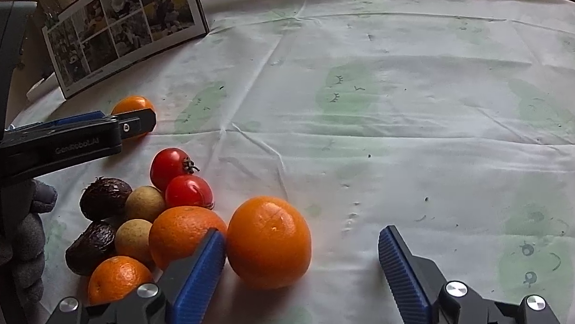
Hey, how wide's the larger orange at 269,242?
=> Roughly 0.035 m
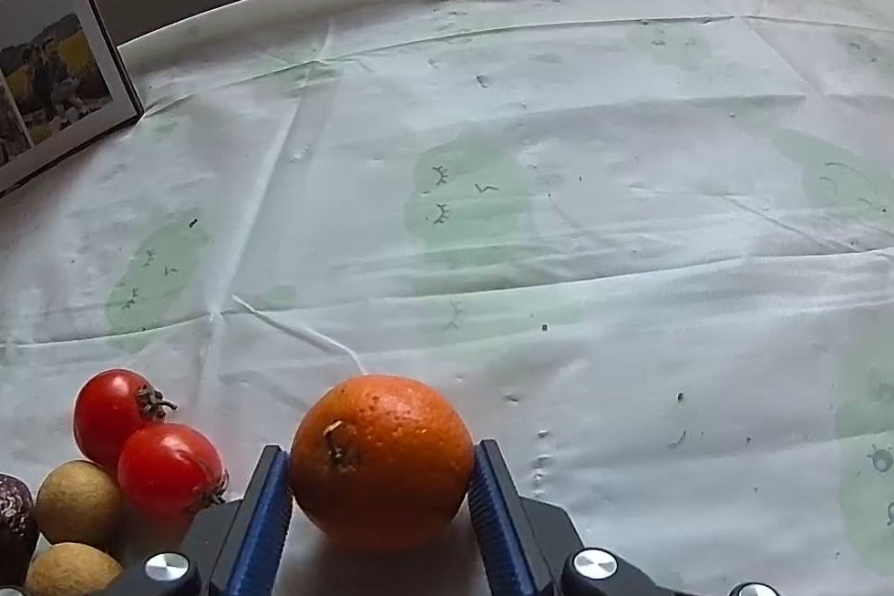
Hey, how wide's the orange at 374,427?
=> Roughly 0.038 m
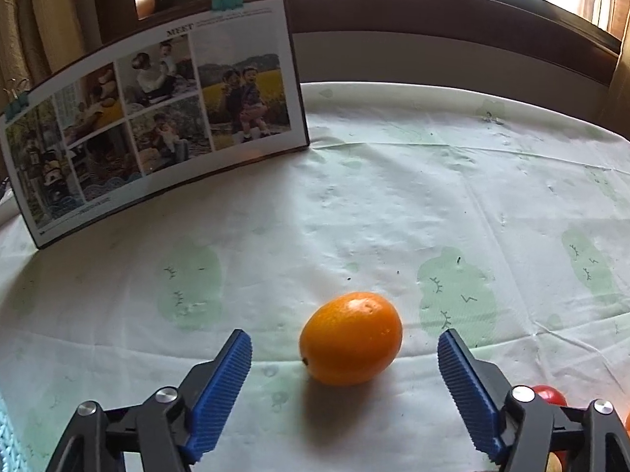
Hey, how wide's the lone orange at 351,338?
=> Roughly 0.044 m
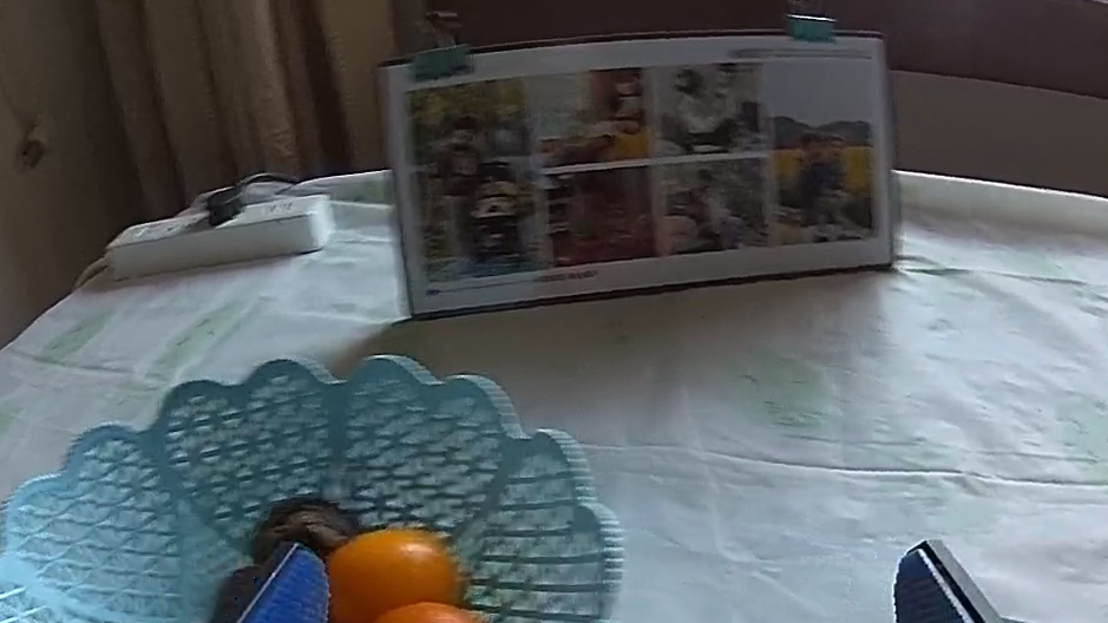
Hey, how wide's the clipped photo board at 649,174?
=> Roughly 0.141 m
